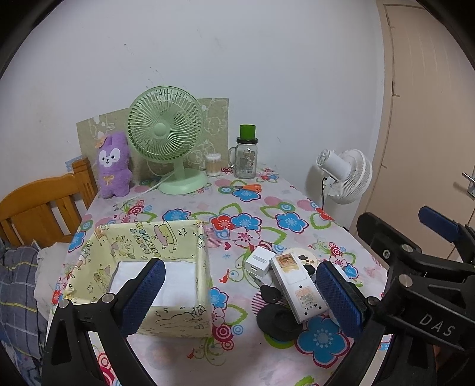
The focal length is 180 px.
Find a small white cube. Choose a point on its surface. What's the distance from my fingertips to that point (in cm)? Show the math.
Where the fingertips would meet: pixel (239, 255), depth ≈ 13.1 cm
Small white cube: pixel (258, 263), depth ≈ 30.2 cm
Forward = object depth - fingertip depth = 30.2 - 13.1 = 17.1 cm
Right of the fingertips ≈ 3.2 cm
Down from the fingertips ≈ 6.0 cm
Distance = √(forward² + right² + down²) = √(17.1² + 3.2² + 6.0²) = 18.4 cm
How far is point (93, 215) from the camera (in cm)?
43.3
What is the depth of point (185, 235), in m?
0.28
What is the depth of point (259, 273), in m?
0.30
